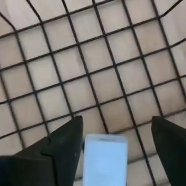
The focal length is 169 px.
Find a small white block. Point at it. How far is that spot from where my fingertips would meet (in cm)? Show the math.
Where the fingertips would meet: at (117, 122), depth ≈ 10.9 cm
Small white block: at (105, 158), depth ≈ 12.0 cm
Forward = object depth - fingertip depth = 12.0 - 10.9 = 1.1 cm
Right of the fingertips ≈ -0.7 cm
Down from the fingertips ≈ 2.8 cm
Total distance = √(forward² + right² + down²) = √(1.1² + (-0.7)² + 2.8²) = 3.1 cm
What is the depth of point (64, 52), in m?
0.154
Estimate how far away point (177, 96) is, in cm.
15.1
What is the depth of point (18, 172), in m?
0.039
